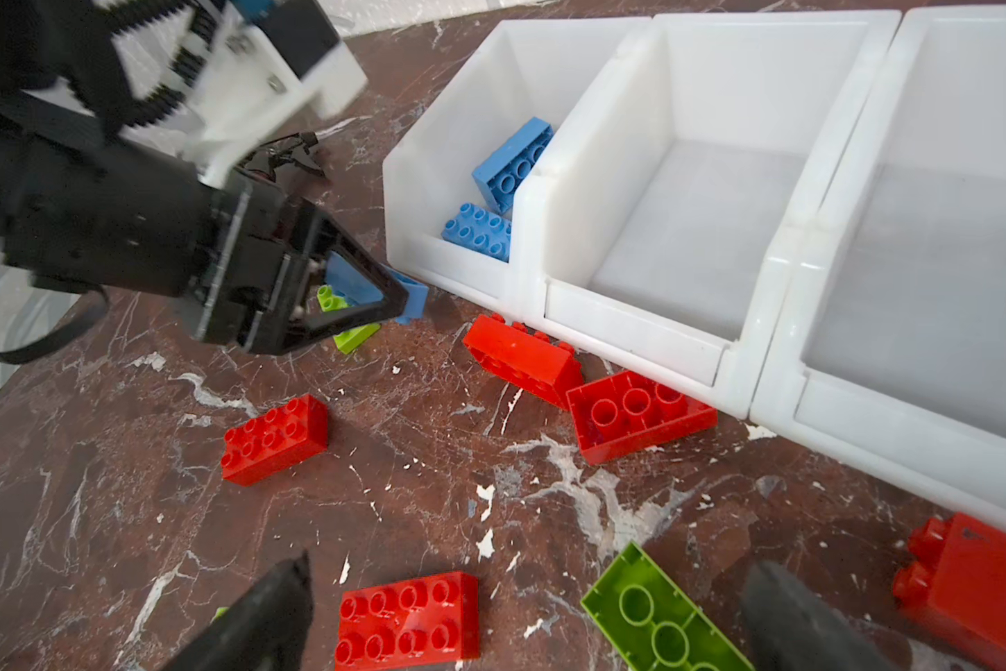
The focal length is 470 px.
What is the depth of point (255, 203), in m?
0.193
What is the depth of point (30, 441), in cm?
42.5
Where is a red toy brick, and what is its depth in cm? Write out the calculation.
Location: (410, 622)
Edges: (339, 632), (477, 613)
Apparent span = sqrt((477 - 339)**2 + (632 - 613)**2) = 139 px
Physical span ~ 6.7 cm
Distance from the camera = focal length * physical span / apparent span = 470 * 6.7 / 139 = 22.7 cm
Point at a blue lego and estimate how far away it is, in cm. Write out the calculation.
Location: (498, 177)
Edges: (485, 202), (533, 118)
Apparent span = sqrt((533 - 485)**2 + (202 - 118)**2) = 97 px
Physical span ~ 6.8 cm
Distance from the camera = focal length * physical span / apparent span = 470 * 6.8 / 97 = 32.9 cm
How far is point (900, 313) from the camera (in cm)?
21.8
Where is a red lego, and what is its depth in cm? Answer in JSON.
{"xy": [1002, 599], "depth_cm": 14.2}
